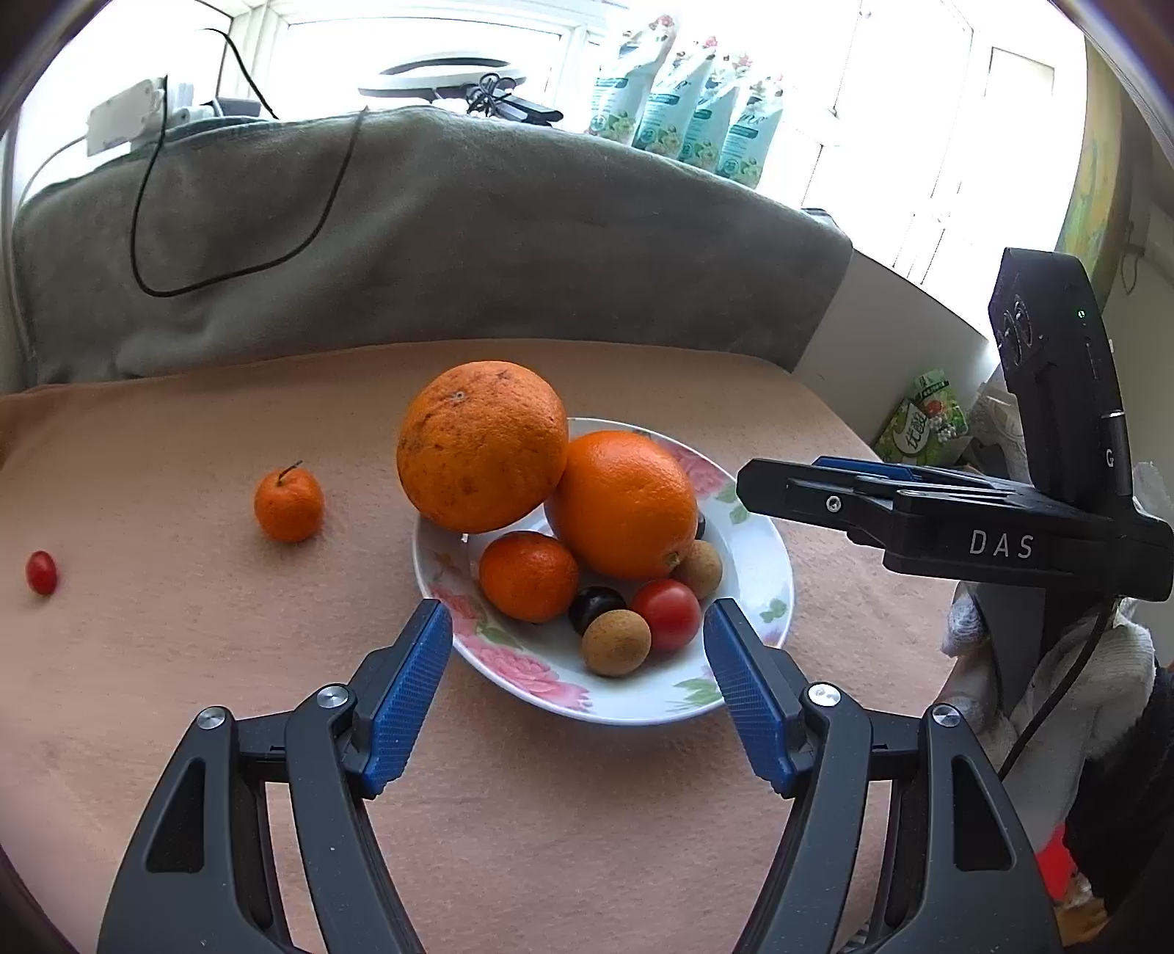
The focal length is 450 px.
I need the 3D location of the small mandarin in the camera's coordinate frame (x right, y up, z backward). What is it in cm? -13.4, -0.8, -17.8
